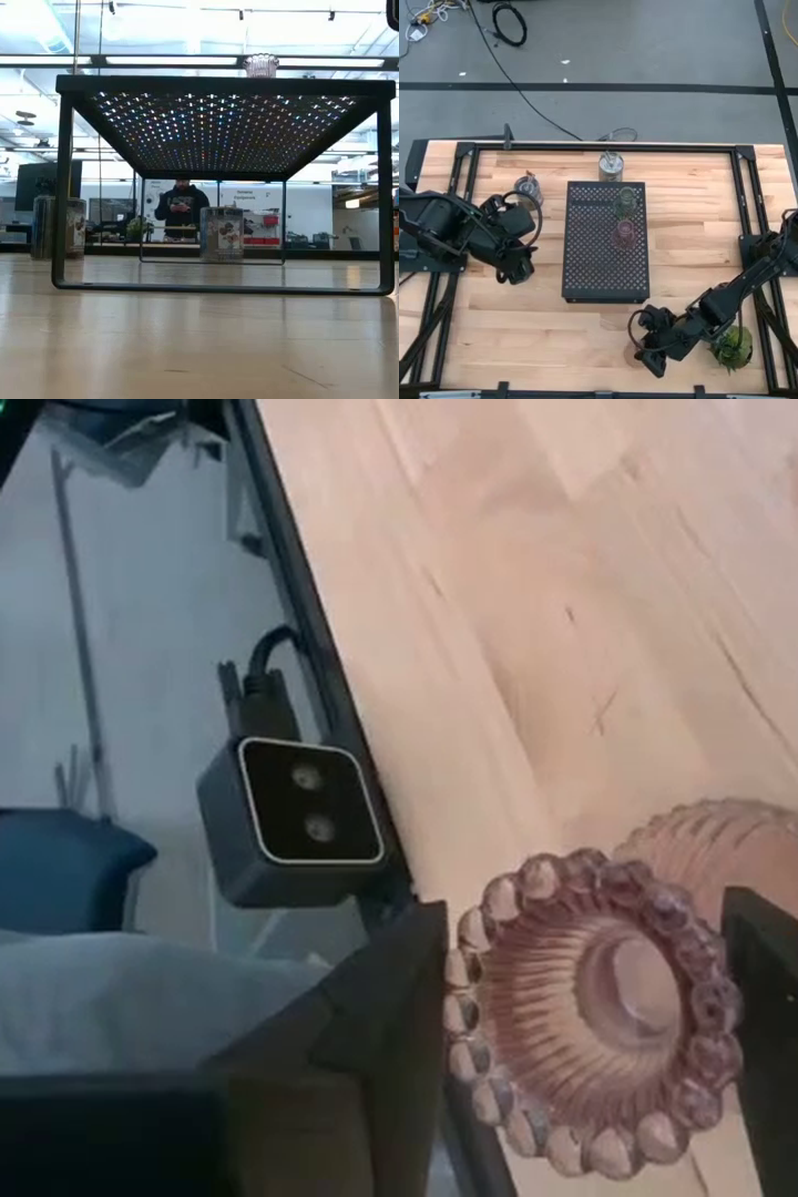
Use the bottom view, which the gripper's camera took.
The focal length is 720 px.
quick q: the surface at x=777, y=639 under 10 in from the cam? yes
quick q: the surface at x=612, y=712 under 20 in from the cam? yes
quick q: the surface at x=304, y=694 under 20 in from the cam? yes
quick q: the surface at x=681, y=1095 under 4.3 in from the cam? yes
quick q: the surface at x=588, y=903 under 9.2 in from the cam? yes
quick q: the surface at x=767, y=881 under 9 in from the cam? yes
